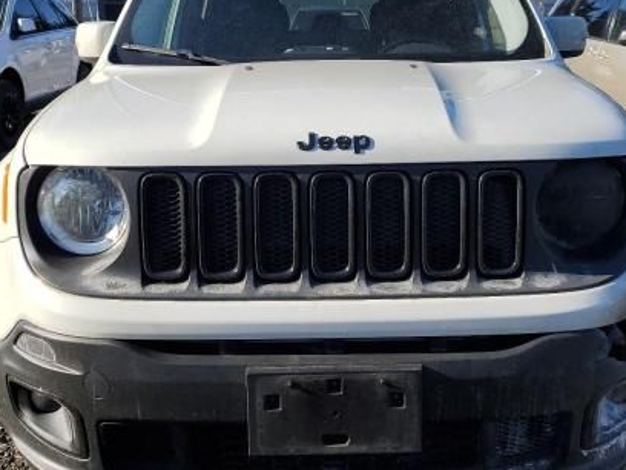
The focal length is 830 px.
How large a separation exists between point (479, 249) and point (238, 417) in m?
0.71

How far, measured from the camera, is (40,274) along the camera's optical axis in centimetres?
211

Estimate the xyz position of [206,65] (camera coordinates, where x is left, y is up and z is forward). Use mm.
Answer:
(382, 607, 2942)

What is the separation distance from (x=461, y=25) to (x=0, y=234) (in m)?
1.97

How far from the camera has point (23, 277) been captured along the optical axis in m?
2.12

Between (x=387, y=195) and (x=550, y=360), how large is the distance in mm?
554

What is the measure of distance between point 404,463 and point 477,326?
41cm

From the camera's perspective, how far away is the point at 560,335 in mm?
1997

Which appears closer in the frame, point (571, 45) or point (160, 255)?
point (160, 255)

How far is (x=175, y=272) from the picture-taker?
208cm

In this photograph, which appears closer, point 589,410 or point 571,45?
point 589,410

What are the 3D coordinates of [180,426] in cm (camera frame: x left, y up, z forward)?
(33, -47, 207)

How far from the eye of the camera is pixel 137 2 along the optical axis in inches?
134

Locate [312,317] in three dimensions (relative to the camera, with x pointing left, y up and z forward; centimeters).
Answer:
(0, -20, 198)

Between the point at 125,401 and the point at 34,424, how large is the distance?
363 millimetres

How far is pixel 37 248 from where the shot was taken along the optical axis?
214 cm

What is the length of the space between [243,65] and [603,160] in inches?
51.4

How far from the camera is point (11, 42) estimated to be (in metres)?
9.28

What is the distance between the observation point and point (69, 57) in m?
10.9

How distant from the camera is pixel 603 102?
2.42 meters

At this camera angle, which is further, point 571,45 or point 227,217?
point 571,45
